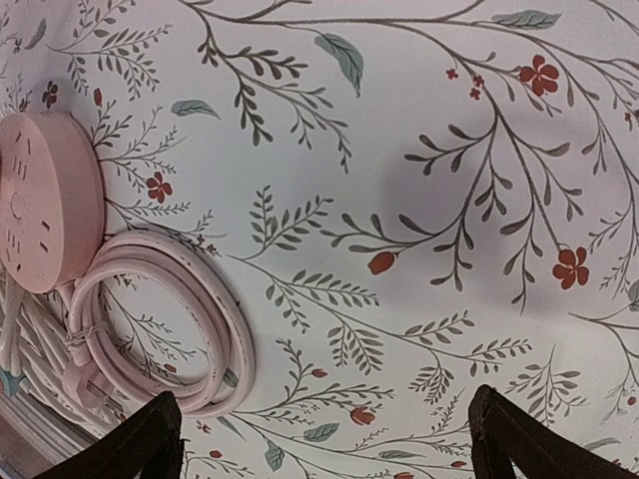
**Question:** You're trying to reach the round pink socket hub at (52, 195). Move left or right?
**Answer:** Left

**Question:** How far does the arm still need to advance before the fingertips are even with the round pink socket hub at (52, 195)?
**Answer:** 5.4 cm

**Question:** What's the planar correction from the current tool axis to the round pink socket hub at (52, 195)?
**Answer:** Left by 12.1 cm, up by 5.4 cm

